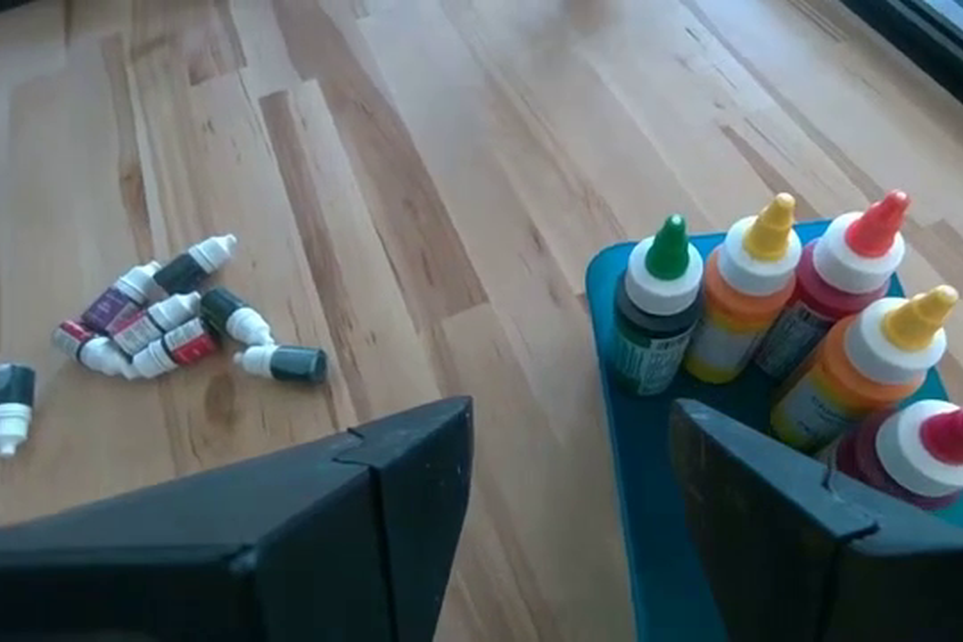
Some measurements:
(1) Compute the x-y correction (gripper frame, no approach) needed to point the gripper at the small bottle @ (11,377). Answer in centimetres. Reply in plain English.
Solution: In the gripper's frame, pointing the fingers straight at the small bottle @ (11,377) calls for a shift of 29.0 cm left and 8.1 cm down.
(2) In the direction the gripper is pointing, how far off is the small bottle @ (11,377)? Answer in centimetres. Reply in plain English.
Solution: Measured along the approach axis, the fingertips are short of the small bottle @ (11,377) by 18.4 cm.
